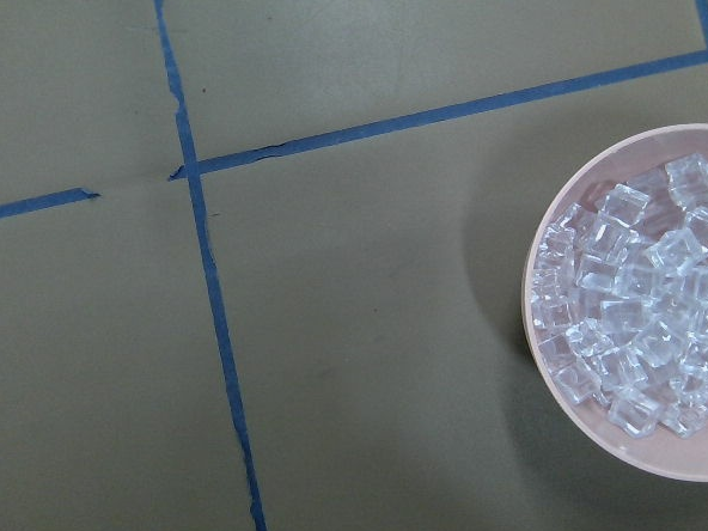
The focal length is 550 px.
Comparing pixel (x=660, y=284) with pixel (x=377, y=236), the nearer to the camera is pixel (x=660, y=284).
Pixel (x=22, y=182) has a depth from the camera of 0.426 m.
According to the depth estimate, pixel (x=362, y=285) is 0.412 m from the camera.
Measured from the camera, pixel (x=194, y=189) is 0.421 m away.
